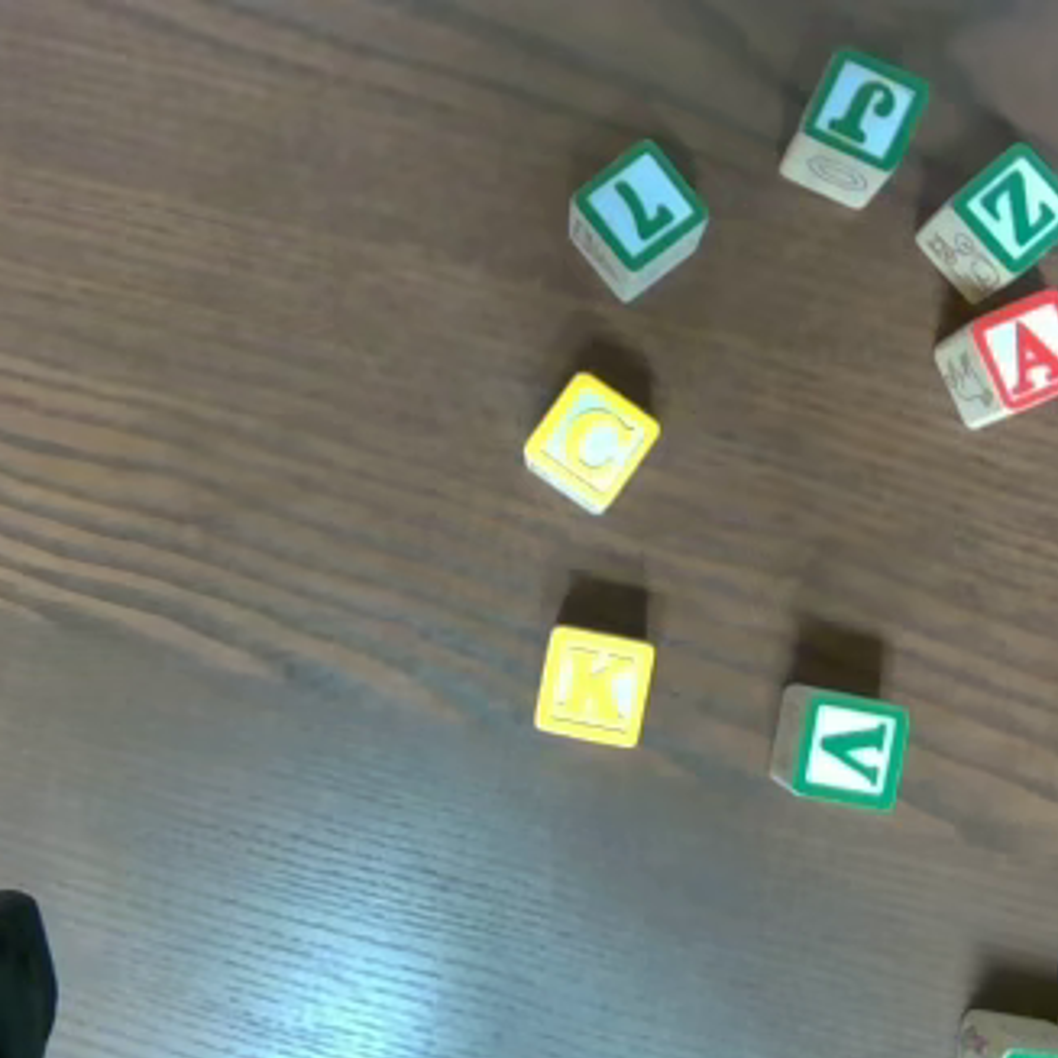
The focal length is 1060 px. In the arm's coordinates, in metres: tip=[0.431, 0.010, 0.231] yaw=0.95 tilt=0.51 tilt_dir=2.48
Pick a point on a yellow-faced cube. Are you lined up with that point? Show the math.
Yellow-faced cube: pixel (593, 438)
Going straight down, the gripper lands at: (526, 730)
Offset right in the picture ≈ 0.018 m
Offset up in the picture ≈ 0.087 m
Picture right, in the arm's axes = (cos(yaw), sin(yaw)) = (cos(0.95), sin(0.95)) = (0.582, 0.813)
Picture up, in the arm's axes = (-sin(yaw), cos(yaw)) = (-0.813, 0.582)
Move = offset right × picture right + offset up × picture up = 0.018 × (0.582, 0.813) + 0.087 × (-0.813, 0.582) = (-0.060, 0.065) m
New position = tip + move = (0.431, 0.010) + (-0.060, 0.065) = (0.371, 0.075) m
Length of the move = √((-0.060)² + 0.065²) = 0.088 m
Lined up (within 0.02 m)? 0.088 ≥ 0.02, so no
